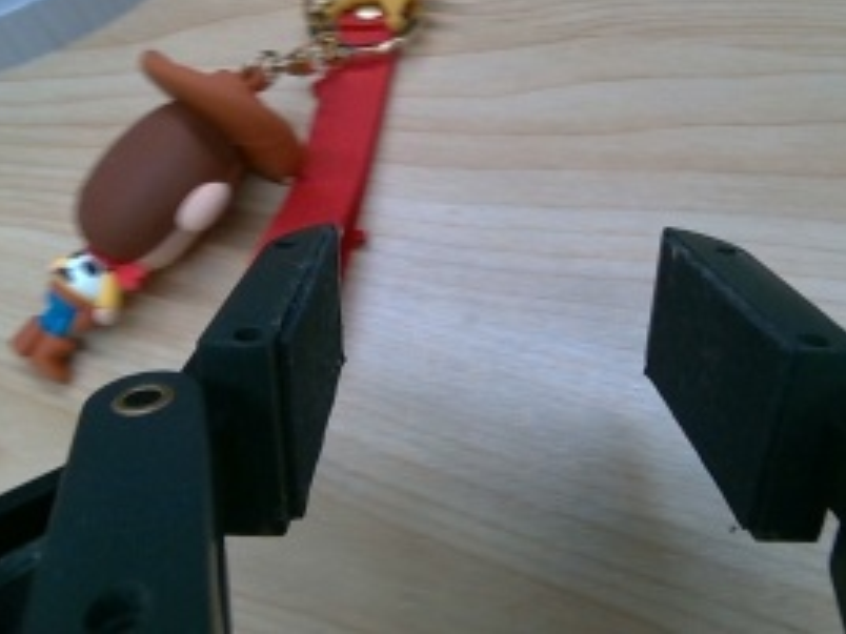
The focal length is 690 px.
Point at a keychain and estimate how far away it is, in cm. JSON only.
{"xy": [159, 184], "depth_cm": 13.1}
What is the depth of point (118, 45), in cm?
19.3
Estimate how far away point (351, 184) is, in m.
0.148
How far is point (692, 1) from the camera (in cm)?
17.9
